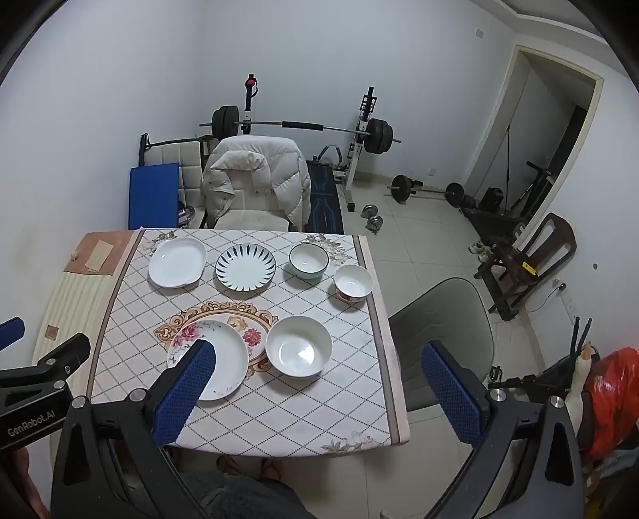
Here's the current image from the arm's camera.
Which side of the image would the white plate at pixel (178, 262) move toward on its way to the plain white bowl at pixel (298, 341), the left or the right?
right
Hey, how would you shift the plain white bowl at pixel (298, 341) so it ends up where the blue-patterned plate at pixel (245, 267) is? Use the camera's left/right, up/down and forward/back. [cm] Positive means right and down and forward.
[-17.2, -18.9, 12.0]
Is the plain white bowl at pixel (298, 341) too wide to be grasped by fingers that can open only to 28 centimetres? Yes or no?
No.
